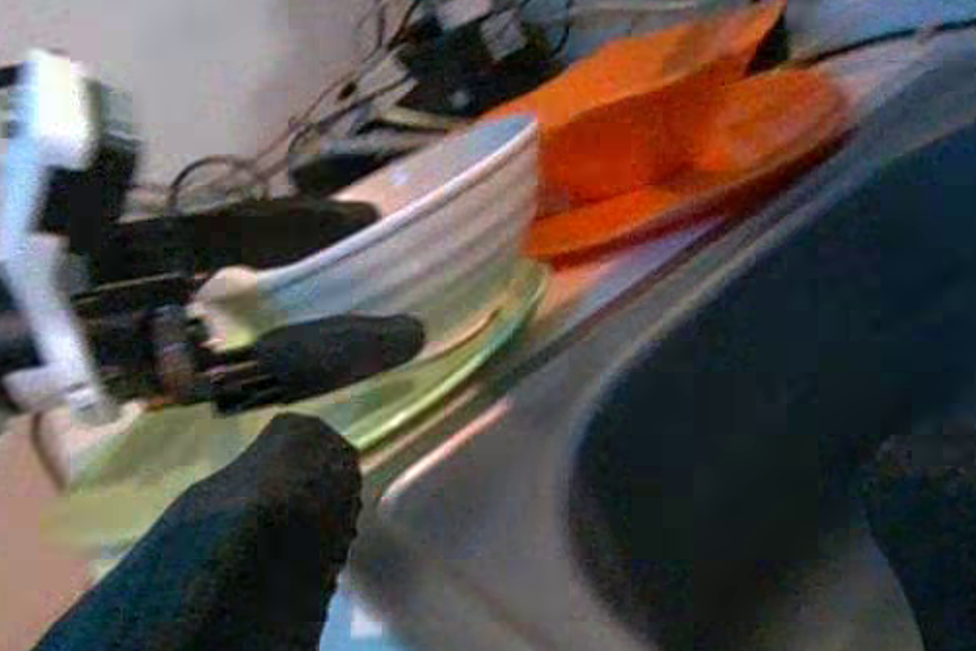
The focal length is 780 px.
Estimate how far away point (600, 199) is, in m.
0.445
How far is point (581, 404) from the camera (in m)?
0.271
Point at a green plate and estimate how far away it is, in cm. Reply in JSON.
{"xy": [168, 451], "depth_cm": 35.2}
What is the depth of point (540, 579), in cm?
19.7
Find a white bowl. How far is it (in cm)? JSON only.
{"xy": [441, 248], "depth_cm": 26.9}
